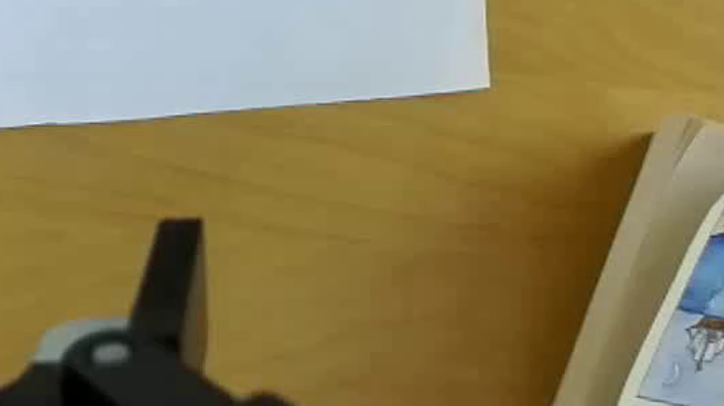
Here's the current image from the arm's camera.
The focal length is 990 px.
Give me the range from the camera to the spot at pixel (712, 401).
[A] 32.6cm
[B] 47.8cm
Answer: B
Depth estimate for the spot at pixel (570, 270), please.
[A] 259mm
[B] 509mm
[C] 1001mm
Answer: B
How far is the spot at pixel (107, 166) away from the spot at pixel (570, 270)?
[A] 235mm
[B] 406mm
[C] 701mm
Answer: A
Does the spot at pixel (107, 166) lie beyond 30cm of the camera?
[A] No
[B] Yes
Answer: B
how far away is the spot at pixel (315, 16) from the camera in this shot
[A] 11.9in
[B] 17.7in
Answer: B
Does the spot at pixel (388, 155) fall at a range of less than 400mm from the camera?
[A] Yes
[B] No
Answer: B
